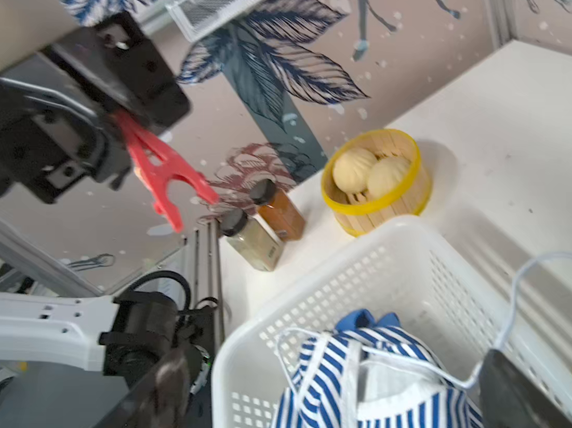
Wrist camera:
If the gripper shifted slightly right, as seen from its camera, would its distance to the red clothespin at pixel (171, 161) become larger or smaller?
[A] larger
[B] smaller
[A] larger
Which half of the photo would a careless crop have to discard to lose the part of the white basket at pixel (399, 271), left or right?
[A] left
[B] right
[B] right
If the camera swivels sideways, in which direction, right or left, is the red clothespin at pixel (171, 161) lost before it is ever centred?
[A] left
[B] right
[B] right
